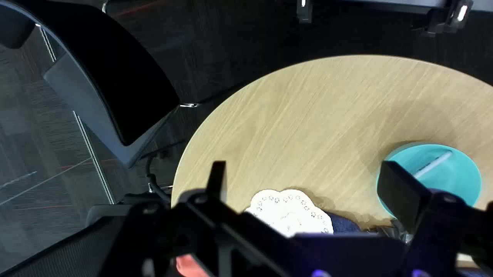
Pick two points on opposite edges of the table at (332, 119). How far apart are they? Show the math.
True size ~ 33.7 cm
Opposite edges: (332, 57), (332, 211)
Size in the image = 211 - 57 = 154 px
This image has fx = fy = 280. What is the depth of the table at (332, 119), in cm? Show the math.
Depth = focal length * true size / size in the image = 280 * 33.7 / 154 = 61.3 cm
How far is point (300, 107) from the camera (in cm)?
58.8
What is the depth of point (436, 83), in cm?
51.3
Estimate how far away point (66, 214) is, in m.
1.923
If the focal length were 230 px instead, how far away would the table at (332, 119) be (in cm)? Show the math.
Depth = focal length * true size / size in the image = 230 * 33.7 / 154 = 50.3 cm
